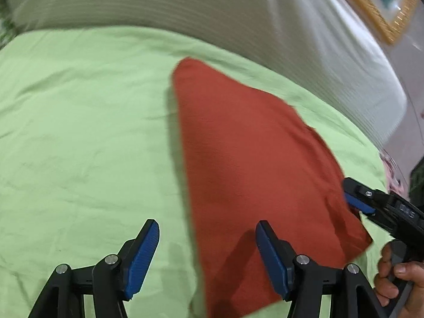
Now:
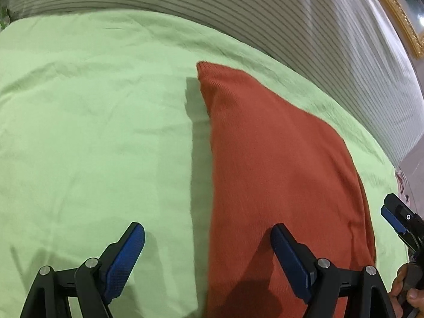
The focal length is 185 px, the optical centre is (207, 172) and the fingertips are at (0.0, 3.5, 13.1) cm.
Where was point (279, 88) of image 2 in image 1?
[255, 84]
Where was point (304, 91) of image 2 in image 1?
[278, 85]
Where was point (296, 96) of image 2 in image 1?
[271, 90]
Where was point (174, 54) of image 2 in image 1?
[168, 62]
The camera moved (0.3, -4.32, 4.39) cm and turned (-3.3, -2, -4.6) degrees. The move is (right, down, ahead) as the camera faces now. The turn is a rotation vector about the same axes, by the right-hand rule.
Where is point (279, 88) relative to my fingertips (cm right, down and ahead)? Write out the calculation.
Match in image 1: (255, 84)
Lens distortion: too large to triangulate
Depth by eye ≈ 23.8 cm
Right of the camera ≈ 10.5 cm
Down from the camera ≈ -12.3 cm
Offset = (right, down, depth) - fingertips = (10.5, -12.3, 23.8) - (0.0, 3.5, 13.1) = (10.5, -15.8, 10.7) cm
Would the fingertips close on that exact spot? no
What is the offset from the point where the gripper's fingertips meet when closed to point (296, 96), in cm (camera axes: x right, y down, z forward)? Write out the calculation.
Match in image 1: (271, 90)
Lens distortion: too large to triangulate
Depth by eye ≈ 24.6 cm
Right of the camera ≈ 13.7 cm
Down from the camera ≈ -11.7 cm
Offset = (right, down, depth) - fingertips = (13.7, -11.7, 24.6) - (0.0, 3.5, 13.1) = (13.7, -15.2, 11.5) cm
Would the fingertips close on that exact spot? no
